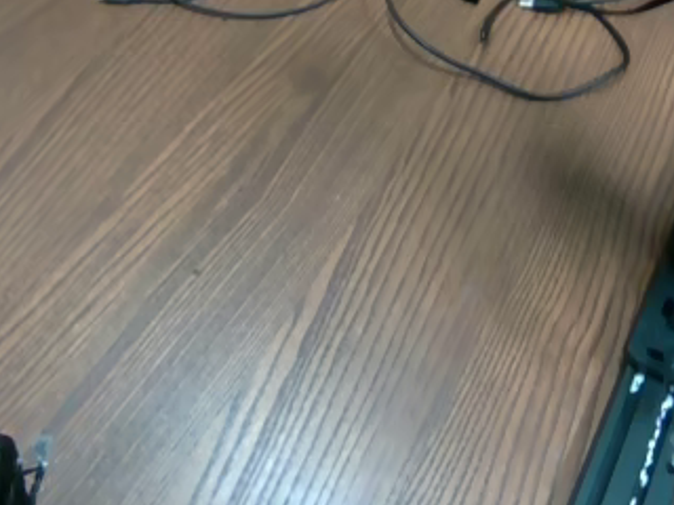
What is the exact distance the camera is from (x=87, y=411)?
1.421 ft

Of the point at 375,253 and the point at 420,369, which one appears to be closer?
the point at 420,369

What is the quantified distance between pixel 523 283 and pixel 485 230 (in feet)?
0.158

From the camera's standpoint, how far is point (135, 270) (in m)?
0.484

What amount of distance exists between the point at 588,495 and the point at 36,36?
1.880 ft

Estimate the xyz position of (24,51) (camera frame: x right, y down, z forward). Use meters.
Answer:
(-0.274, -0.177, 0.603)

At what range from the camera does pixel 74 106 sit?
0.568 m

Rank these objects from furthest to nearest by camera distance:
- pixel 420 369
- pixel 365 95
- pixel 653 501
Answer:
pixel 365 95 > pixel 420 369 > pixel 653 501

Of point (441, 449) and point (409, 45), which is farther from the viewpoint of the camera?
point (409, 45)

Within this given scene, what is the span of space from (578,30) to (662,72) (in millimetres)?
82

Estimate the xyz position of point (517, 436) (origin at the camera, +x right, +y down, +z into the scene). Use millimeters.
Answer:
(109, 111, 414)

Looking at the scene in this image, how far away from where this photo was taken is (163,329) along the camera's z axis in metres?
0.460

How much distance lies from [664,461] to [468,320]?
0.142 meters

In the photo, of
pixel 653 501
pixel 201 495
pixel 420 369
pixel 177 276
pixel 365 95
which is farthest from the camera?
pixel 365 95

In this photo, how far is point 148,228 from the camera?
1.645 feet

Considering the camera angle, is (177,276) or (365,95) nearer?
(177,276)

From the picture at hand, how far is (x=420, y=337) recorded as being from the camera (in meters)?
0.450

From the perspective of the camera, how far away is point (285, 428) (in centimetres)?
42.2

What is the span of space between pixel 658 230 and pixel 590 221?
0.048 m

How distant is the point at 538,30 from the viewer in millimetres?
595

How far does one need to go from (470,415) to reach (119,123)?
14.02 inches

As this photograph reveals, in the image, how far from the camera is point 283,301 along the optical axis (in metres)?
0.467

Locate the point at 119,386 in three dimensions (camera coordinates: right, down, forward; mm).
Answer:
(-138, 84, 441)
